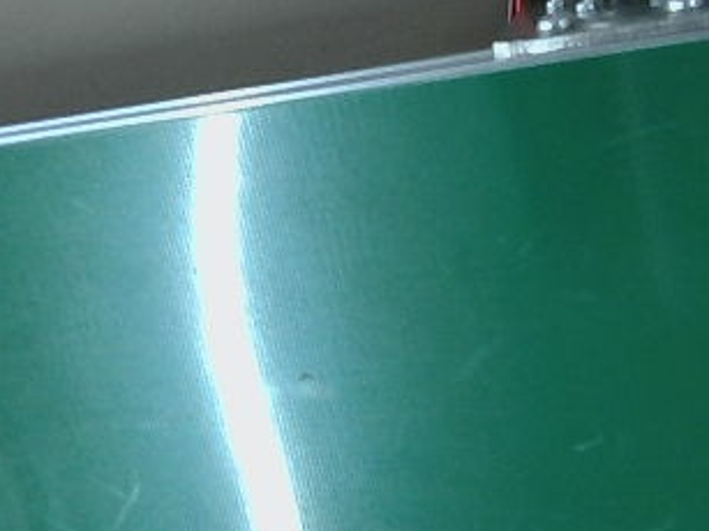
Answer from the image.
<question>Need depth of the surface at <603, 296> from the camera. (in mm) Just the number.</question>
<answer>211</answer>
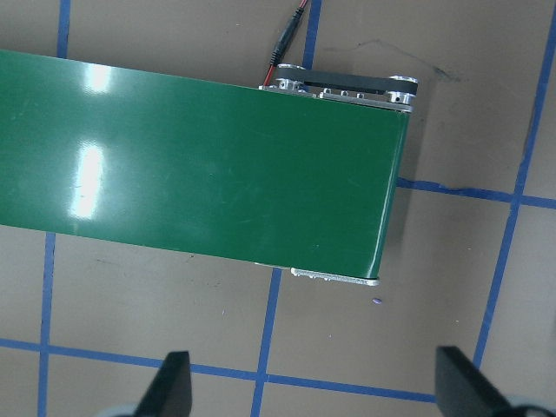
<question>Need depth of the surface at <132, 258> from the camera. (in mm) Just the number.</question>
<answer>431</answer>
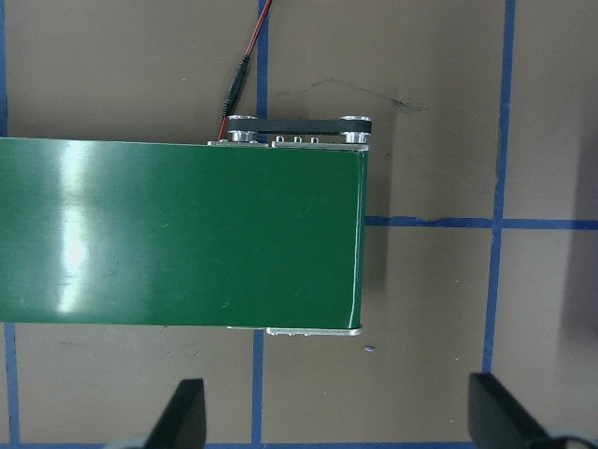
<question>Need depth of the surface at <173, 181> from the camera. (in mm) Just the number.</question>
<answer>347</answer>
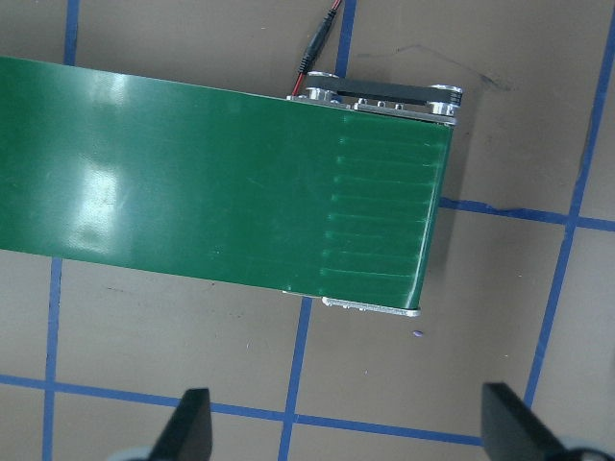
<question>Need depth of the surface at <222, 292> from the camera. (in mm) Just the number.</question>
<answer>433</answer>
